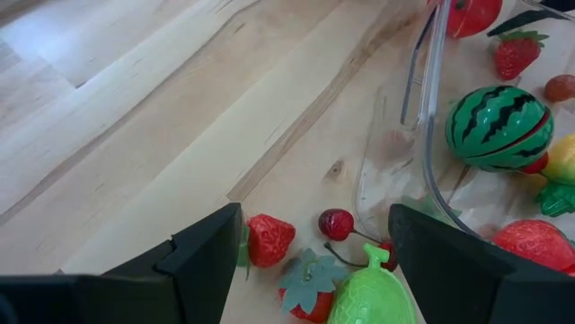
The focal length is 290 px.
[request] Is the striped watermelon still farther away than 2 in along the line the tool tip is pointing? Return JSON.
[reply] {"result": true}
[request] Is the strawberry still farther away than 3.8 in along the line the tool tip is pointing? Return JSON.
[reply] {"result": true}
[request] Is the cherry still farther away than 1.3 in along the line the tool tip is pointing? Return JSON.
[reply] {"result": true}
[request] Is the lime green fruit still farther away than 0.5 in along the line the tool tip is pointing? Return JSON.
[reply] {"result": true}
[request] how far left or right do the fingers have to go to be in line with the strawberry
In inches, please. No need to be exact. Return JSON. Use signs: + is right.
[reply] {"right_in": 8}
[request] Is the cherry leftwards compared to the claw? Return JSON.
[reply] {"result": false}
[request] Determine the left-right offset of the striped watermelon from the fingertips. In inches, please. No need to be exact. Return JSON. Count right as positive.
[reply] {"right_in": 5}
